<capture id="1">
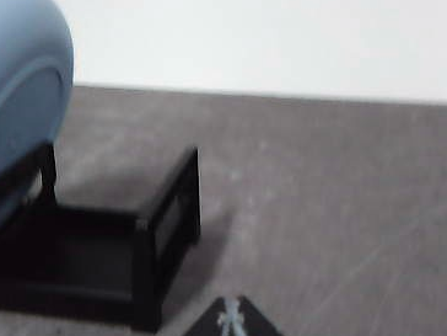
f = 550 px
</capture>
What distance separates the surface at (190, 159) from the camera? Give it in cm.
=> about 39.5 cm
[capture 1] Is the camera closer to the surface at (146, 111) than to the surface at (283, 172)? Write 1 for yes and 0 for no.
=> 0
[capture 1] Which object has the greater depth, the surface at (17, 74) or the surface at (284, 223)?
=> the surface at (284, 223)
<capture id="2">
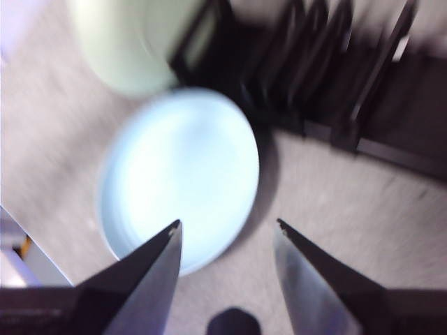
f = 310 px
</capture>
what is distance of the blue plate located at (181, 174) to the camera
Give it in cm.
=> about 35.5 cm
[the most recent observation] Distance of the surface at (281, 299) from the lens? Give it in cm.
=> about 26.6 cm
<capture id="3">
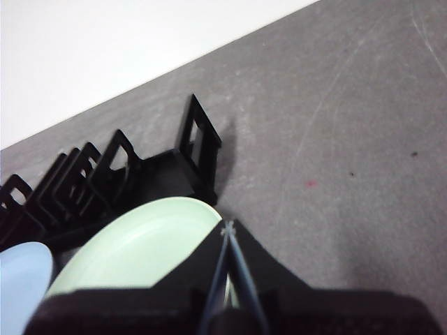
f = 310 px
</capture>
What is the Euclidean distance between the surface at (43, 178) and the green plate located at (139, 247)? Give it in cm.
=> about 17.5 cm
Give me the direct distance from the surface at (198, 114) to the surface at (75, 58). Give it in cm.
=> about 55.6 cm
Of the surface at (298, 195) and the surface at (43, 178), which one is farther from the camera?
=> the surface at (43, 178)
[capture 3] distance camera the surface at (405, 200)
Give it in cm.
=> about 24.3 cm
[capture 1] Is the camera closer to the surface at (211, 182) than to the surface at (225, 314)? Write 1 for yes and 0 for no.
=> 0
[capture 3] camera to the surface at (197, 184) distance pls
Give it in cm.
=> about 32.3 cm
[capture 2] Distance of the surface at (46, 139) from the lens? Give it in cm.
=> about 49.4 cm
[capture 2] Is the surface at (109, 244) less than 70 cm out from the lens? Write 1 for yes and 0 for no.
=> 1
